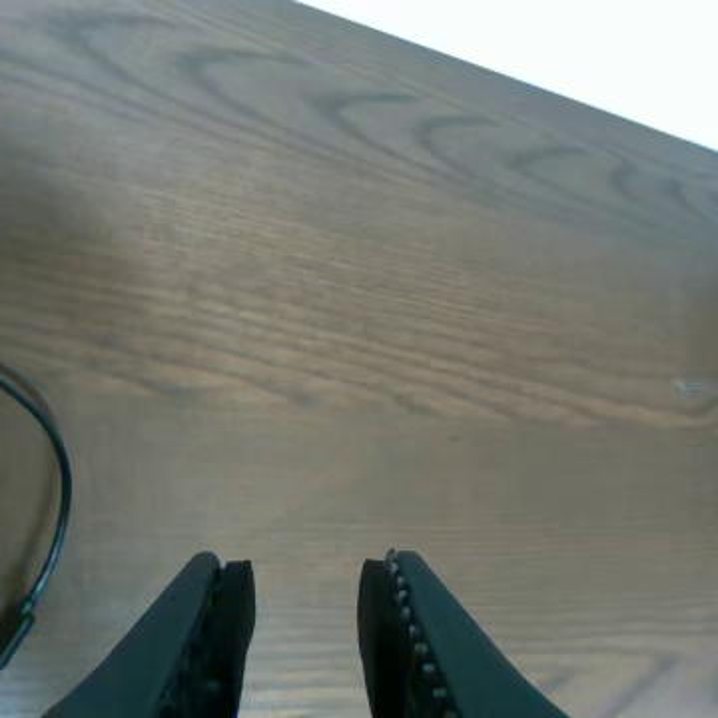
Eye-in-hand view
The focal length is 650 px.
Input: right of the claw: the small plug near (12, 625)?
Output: No.
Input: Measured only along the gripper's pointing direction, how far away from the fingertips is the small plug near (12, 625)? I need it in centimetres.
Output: 16 cm ahead.
